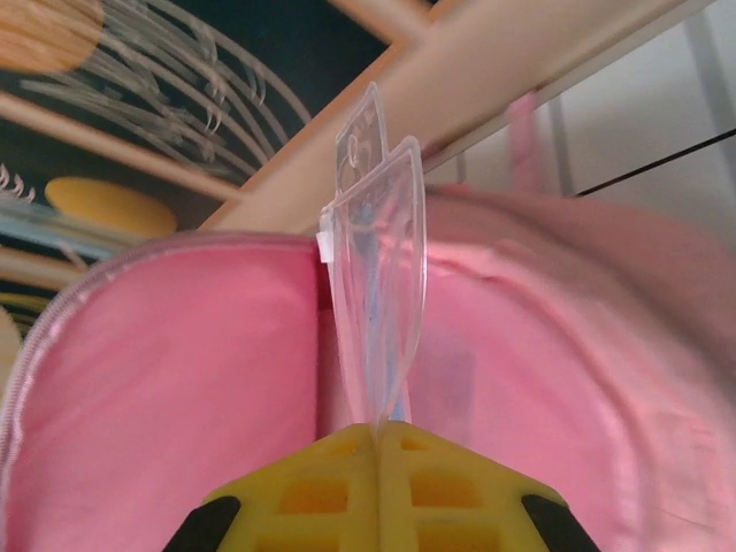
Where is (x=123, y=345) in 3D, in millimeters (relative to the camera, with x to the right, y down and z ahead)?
(-124, 33, 230)

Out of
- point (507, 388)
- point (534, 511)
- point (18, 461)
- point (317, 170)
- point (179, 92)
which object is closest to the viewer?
point (534, 511)

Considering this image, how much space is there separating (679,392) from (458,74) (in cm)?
31.4

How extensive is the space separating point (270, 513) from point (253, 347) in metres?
0.232

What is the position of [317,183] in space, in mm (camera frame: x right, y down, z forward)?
(-62, -121, 564)

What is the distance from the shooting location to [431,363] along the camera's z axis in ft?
0.927

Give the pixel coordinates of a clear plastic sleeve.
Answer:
(380,288)

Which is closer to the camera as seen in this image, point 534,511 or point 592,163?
point 534,511

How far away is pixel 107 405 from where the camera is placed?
23.0 cm

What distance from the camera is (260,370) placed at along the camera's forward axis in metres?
0.289

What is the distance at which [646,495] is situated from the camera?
7.63 inches

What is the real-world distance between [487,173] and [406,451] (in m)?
0.369

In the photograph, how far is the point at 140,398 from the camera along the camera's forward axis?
0.242 metres

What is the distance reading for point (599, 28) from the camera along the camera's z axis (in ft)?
1.103

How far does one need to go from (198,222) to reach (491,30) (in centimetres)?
50.5

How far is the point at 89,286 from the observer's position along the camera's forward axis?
0.211m

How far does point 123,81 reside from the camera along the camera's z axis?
43.5 centimetres

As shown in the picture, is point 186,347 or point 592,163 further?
point 592,163
